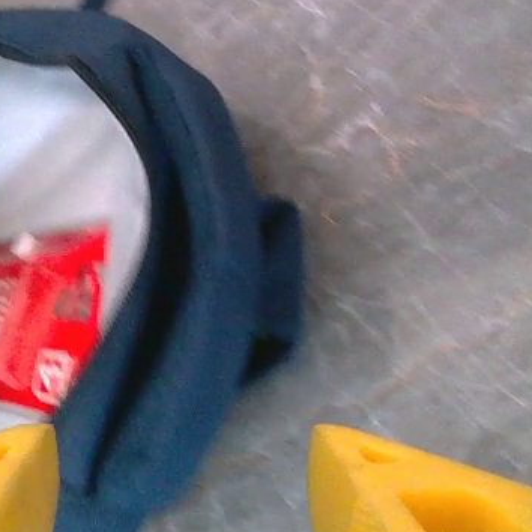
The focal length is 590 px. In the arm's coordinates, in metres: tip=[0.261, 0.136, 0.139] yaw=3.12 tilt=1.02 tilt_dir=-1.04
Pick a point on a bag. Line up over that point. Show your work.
Bag: at (208, 314)
Going straight down, the gripper lands at: (443, 450)
Offset right in the picture ≈ -0.034 m
Offset up in the picture ≈ 0.035 m
Picture right, in the arm's axes = (cos(yaw), sin(yaw)) = (cos(3.12), sin(3.12)) = (-1.000, 0.022)
Picture up, in the arm's axes = (-sin(yaw), cos(yaw)) = (-0.022, -1.000)
Move = offset right × picture right + offset up × picture up = -0.034 × (-1.000, 0.022) + 0.035 × (-0.022, -1.000) = (0.033, -0.036) m
Target = tip + move = (0.261, 0.136) + (0.033, -0.036) = (0.294, 0.100) m
Distance to move = √(0.033² + (-0.036)²) = 0.049 m
Lined up before moving (within 0.02 m)? 0.049 ≥ 0.02, so no
